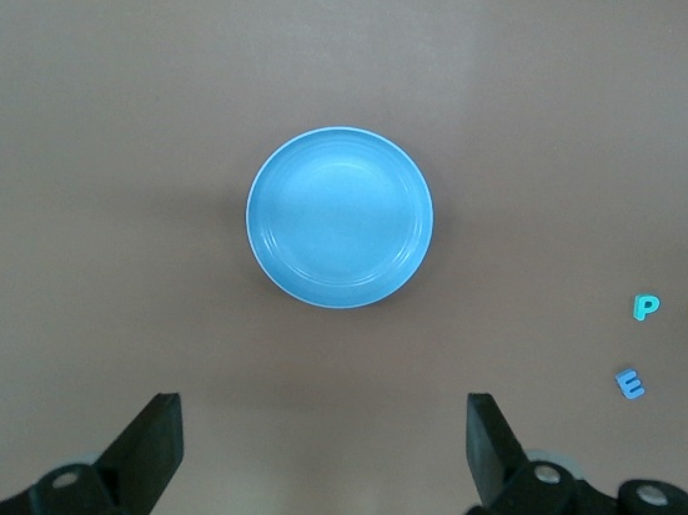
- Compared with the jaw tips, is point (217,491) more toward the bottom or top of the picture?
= bottom
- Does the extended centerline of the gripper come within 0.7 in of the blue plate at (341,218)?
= no
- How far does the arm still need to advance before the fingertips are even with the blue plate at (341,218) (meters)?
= 0.372
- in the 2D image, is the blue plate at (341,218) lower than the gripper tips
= no
